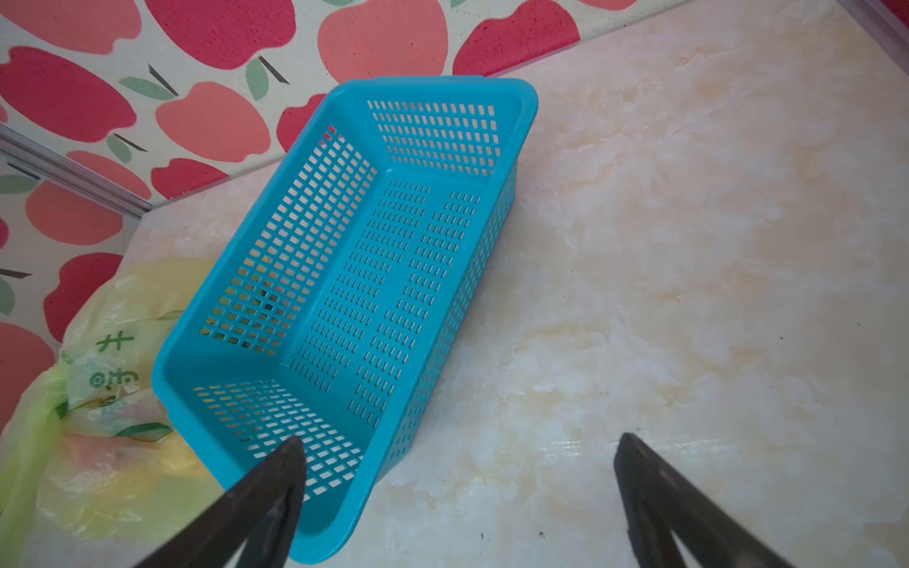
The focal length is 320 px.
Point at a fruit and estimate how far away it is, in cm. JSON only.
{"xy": [380, 38], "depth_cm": 43.8}
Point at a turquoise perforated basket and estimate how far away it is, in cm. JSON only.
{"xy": [307, 348], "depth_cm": 36.7}
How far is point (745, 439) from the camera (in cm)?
21.0
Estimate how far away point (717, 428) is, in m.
0.217
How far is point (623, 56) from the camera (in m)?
0.375
